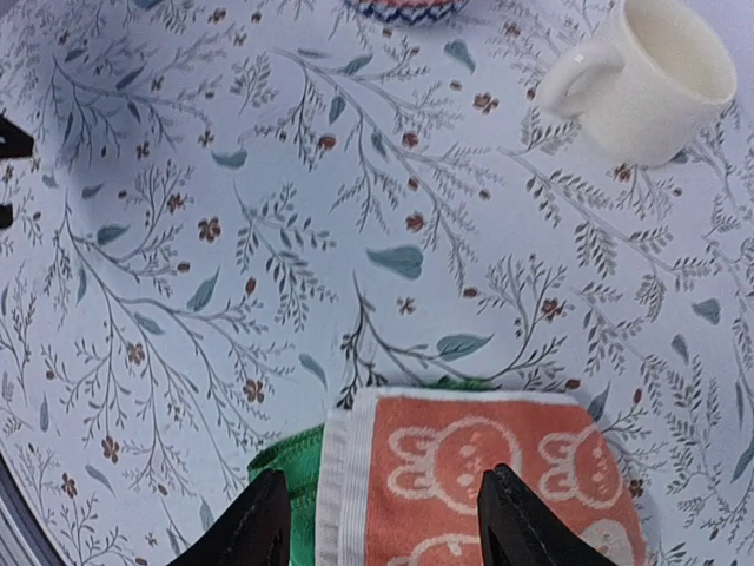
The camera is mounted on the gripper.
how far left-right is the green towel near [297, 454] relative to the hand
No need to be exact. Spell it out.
Left two inches
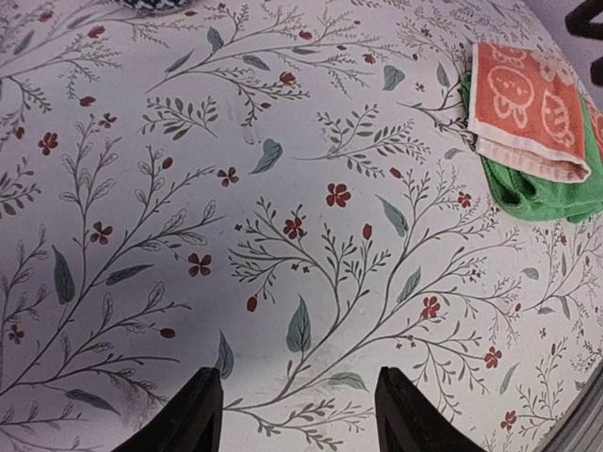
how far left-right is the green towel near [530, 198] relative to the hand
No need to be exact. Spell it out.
Right eight inches
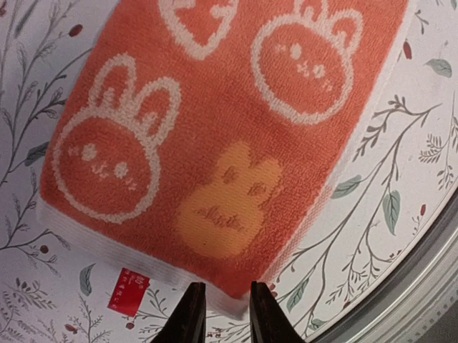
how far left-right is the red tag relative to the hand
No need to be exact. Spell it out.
Left two inches
